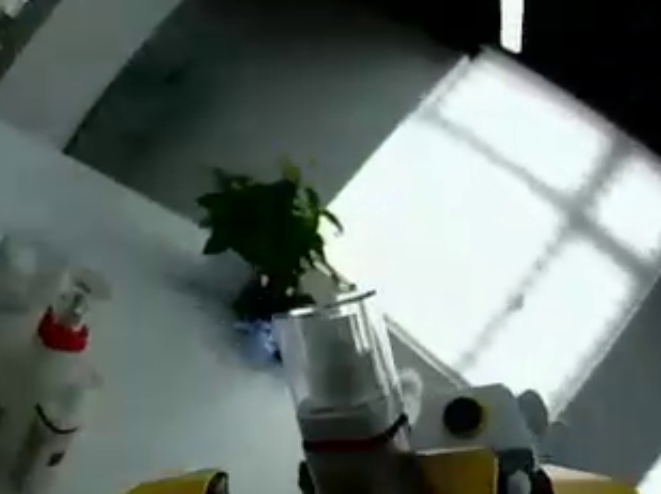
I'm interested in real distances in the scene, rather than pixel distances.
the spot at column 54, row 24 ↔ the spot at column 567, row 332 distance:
130.6 in
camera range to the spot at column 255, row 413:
26.9 in
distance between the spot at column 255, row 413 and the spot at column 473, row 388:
20.1 in
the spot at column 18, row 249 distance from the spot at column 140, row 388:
13.8 in
